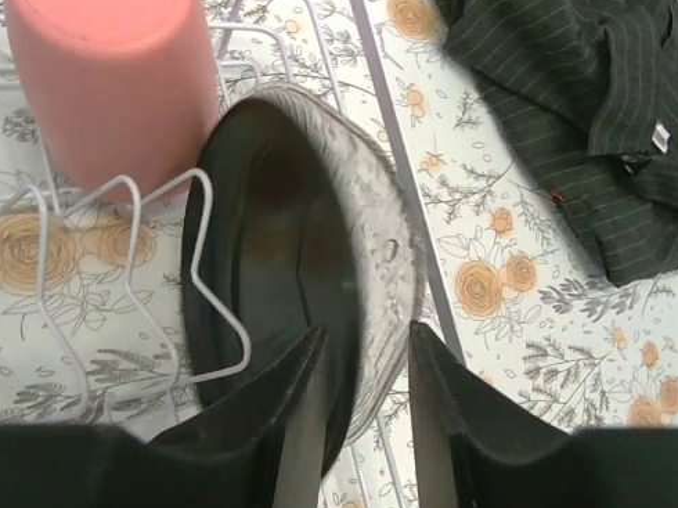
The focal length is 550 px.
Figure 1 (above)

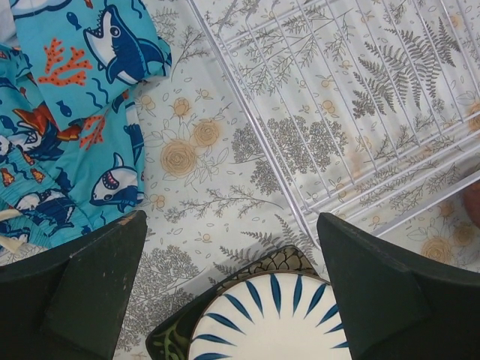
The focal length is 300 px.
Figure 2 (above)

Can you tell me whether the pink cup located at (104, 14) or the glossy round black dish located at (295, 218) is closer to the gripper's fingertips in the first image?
The glossy round black dish.
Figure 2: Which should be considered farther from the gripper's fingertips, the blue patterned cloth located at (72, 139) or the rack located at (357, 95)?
The rack.
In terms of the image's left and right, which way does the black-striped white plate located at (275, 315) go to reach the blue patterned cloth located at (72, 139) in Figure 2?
Left.
